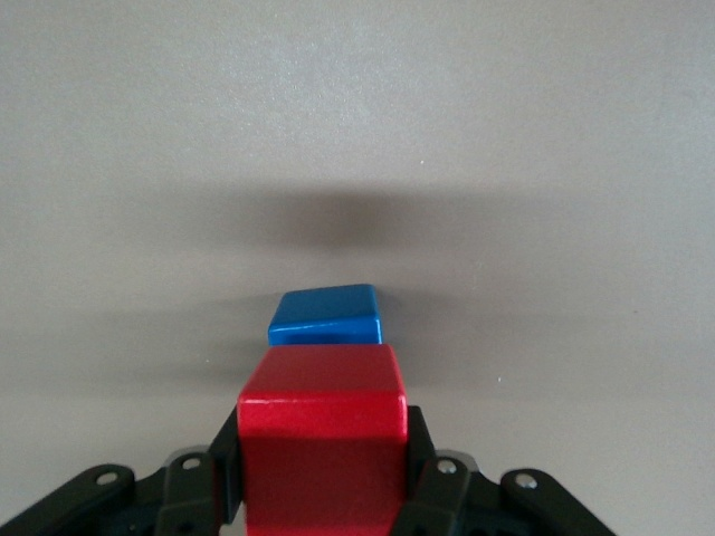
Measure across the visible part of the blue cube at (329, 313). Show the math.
Physical size ≈ 4.8 cm
Opposite edges: (274, 315), (379, 313)
Size in pixels = √((379 − 274)² + (315 − 313)²) = 105 px
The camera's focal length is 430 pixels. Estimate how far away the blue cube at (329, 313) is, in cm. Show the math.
Distance from the camera = focal length × physical size ÷ size in pixels = 430 × 4.8 ÷ 105 = 19.7 cm
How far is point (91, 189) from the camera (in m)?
0.21
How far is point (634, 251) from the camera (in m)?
0.23
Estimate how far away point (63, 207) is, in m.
0.22
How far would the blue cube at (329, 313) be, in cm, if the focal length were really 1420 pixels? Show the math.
Distance from the camera = focal length × physical size ÷ size in pixels = 1420 × 4.8 ÷ 105 = 64.9 cm
